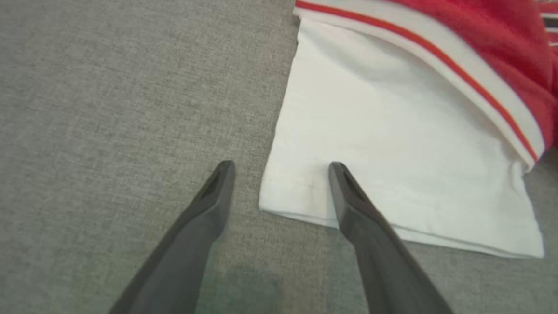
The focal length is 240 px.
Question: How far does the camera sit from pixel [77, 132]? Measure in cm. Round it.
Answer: Roughly 9 centimeters.

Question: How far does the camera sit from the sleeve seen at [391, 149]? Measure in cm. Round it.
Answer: Roughly 12 centimeters.

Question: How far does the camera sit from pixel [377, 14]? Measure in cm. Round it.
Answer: Roughly 12 centimeters.

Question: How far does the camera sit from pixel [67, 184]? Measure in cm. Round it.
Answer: Roughly 9 centimeters.

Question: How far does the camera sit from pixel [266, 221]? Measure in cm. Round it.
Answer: Roughly 10 centimeters.

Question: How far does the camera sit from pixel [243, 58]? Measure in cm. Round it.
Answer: Roughly 12 centimeters.

